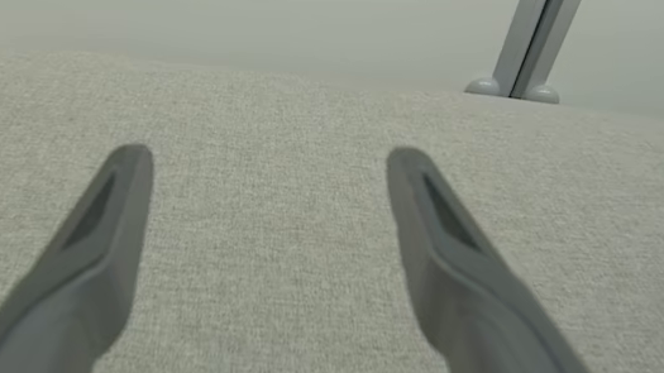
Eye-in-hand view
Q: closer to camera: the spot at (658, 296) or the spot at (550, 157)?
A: The spot at (658, 296)
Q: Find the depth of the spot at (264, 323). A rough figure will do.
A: Around 22 cm
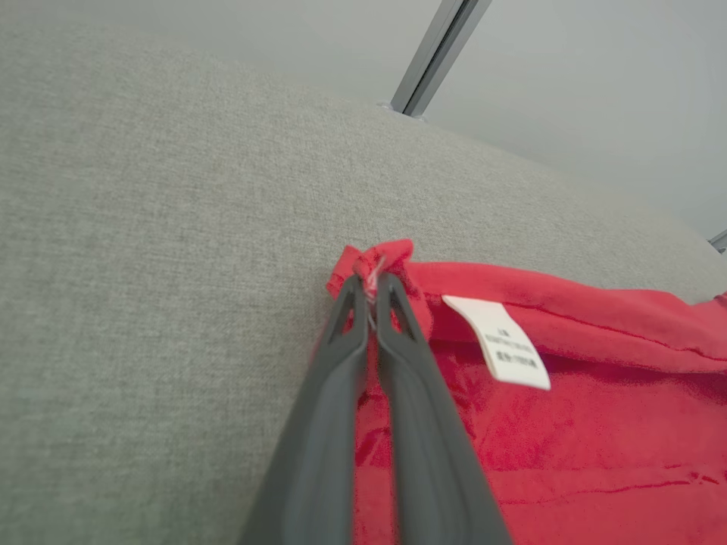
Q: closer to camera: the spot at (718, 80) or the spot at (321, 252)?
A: The spot at (321, 252)
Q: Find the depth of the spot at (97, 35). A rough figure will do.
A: Around 21 cm
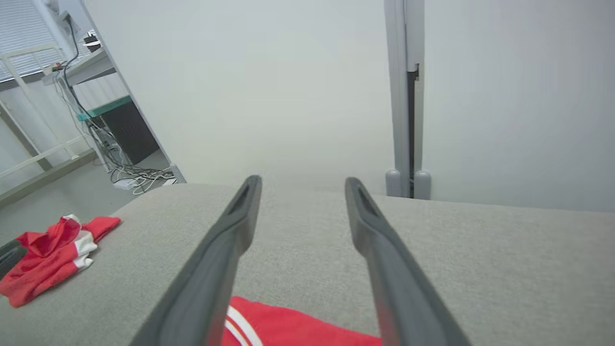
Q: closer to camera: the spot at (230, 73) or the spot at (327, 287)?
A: The spot at (327, 287)
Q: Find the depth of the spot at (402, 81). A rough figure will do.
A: Around 51 cm
